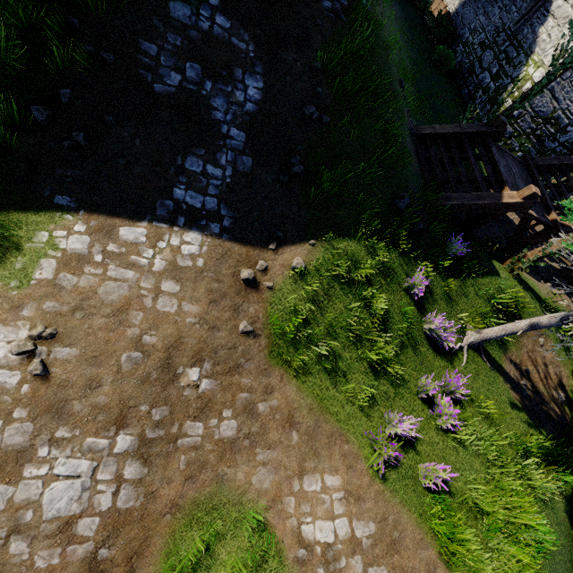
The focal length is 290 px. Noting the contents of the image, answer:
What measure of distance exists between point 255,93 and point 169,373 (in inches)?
234

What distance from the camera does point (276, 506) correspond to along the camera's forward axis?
458 centimetres

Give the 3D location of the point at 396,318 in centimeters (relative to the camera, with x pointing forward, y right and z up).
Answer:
(683, 261, -76)

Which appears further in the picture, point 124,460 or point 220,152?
point 220,152

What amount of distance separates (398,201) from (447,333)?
3.49m

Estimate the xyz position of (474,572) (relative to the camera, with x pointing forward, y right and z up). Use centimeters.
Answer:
(497, 327, -496)

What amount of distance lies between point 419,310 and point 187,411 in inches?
229

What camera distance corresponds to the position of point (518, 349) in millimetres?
8992

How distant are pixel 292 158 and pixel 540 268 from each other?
12815 mm

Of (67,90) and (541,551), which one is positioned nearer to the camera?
(67,90)

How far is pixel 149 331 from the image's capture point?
4.66m

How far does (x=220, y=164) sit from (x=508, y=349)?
968cm

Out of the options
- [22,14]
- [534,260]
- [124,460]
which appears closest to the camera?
[124,460]

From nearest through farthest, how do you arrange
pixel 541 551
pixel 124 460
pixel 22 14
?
pixel 124 460 < pixel 22 14 < pixel 541 551

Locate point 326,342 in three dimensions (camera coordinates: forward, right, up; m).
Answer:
(6.08, 0.85, -1.19)

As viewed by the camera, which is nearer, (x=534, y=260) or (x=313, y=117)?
(x=313, y=117)

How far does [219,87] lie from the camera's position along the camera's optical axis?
233 inches

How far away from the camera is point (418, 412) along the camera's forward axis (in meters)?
6.35

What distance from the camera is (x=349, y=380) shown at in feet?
20.0

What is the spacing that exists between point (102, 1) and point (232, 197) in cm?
404

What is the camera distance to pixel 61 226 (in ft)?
15.2

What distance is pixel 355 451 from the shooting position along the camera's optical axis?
542 centimetres

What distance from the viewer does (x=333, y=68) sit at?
6844 mm
